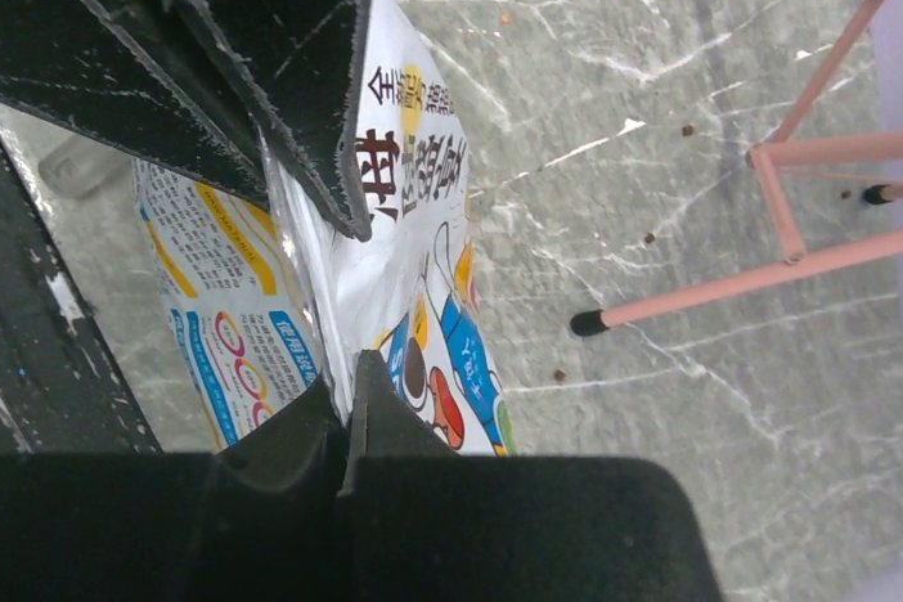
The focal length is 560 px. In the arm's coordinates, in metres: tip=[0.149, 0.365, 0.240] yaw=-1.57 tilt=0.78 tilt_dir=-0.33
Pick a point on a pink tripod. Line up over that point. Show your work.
Pink tripod: pixel (780, 155)
Where the gripper would land: (265, 272)
Offset right in the picture ≈ 0.384 m
Offset up in the picture ≈ 0.083 m
Picture right, in the arm's axes = (cos(yaw), sin(yaw)) = (cos(-1.57), sin(-1.57)) = (0.001, -1.000)
Picture up, in the arm's axes = (-sin(yaw), cos(yaw)) = (1.000, 0.001)
Move = offset right * picture right + offset up * picture up = 0.384 * (0.001, -1.000) + 0.083 * (1.000, 0.001) = (0.083, -0.384) m
Goal = tip + move = (0.149, 0.365) + (0.083, -0.384) = (0.232, -0.019) m
Distance to move = sqrt(0.083^2 + (-0.384)^2) = 0.393 m
Lined up before the move (within 0.02 m)? 0.393 >= 0.02, so no
